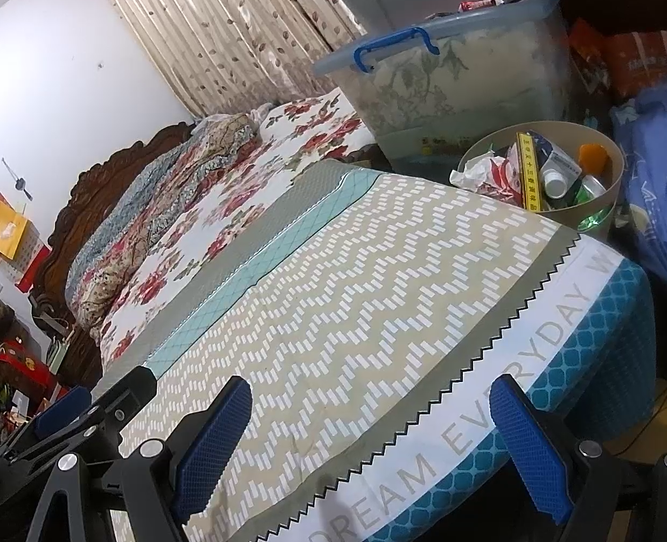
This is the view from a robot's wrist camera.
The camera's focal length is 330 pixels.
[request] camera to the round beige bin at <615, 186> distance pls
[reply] I'd say 24.0 cm.
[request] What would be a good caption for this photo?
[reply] A robot gripper reaches over a patterned cloth in a cluttered bedroom.
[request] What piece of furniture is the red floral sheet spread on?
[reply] Bed
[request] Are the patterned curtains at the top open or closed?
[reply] Closed
